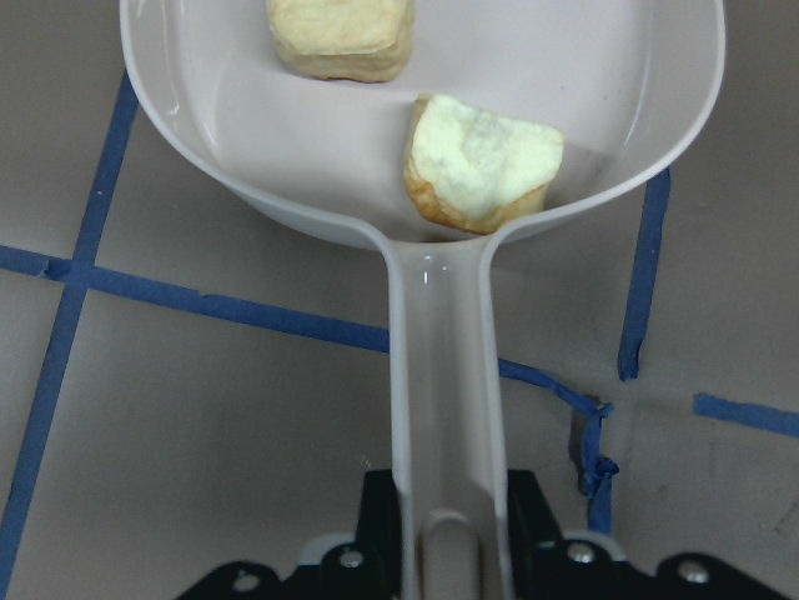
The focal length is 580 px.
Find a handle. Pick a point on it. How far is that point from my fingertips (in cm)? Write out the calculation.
Where the fingertips would meet: pixel (447, 510), depth ~ 16.0 cm
Handle: pixel (451, 469), depth ~ 15.1 cm
Forward = object depth - fingertip depth = 15.1 - 16.0 = -0.9 cm
Right of the fingertips ~ 0.0 cm
Down from the fingertips ~ -1.4 cm
Distance = sqrt(forward**2 + right**2 + down**2) = sqrt((-0.9)**2 + 0.0**2 + (-1.4)**2) = 1.7 cm
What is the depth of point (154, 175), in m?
0.254
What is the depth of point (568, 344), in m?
0.245
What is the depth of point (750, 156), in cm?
25.5
